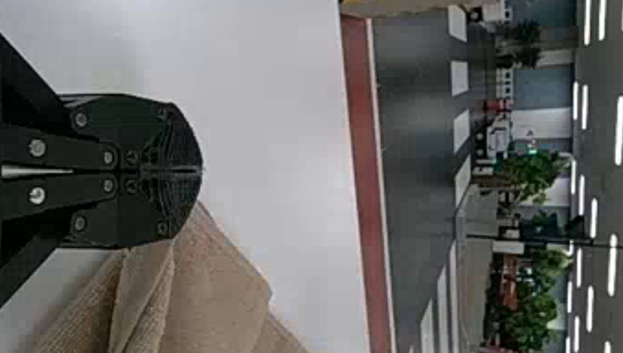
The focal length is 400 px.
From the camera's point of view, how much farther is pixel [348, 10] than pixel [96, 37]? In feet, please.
My estimate is 6.9 ft.
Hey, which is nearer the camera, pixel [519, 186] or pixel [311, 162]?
Pixel [311, 162] is in front.
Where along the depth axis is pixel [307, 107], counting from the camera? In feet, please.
Estimated at 1.6 ft.
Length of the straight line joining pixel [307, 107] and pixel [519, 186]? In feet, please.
The distance is about 29.2 ft.
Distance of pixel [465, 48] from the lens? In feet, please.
Somewhere near 24.4 ft.
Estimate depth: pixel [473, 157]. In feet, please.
Around 27.9 ft.
